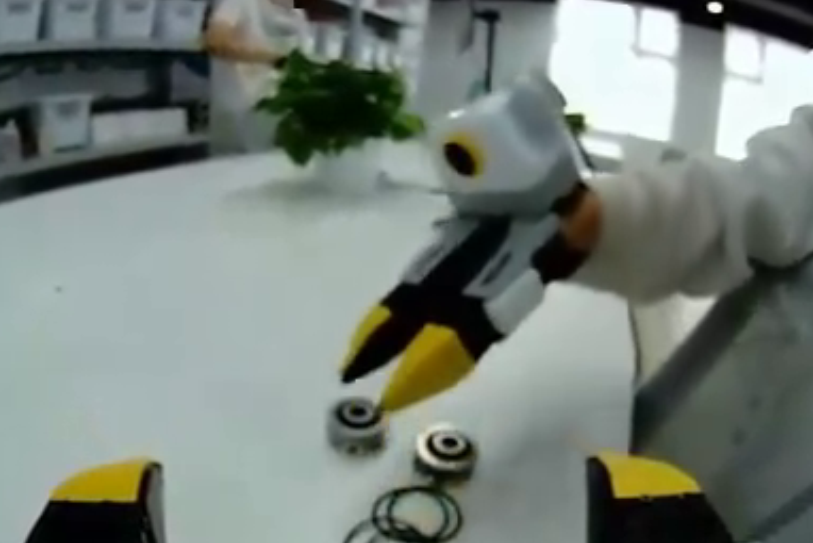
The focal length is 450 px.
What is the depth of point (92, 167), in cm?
238.7
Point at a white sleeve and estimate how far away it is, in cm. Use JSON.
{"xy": [688, 226], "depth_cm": 25.3}
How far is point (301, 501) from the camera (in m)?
0.237
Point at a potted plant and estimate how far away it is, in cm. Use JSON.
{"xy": [335, 109], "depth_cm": 87.0}
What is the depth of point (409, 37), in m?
4.510
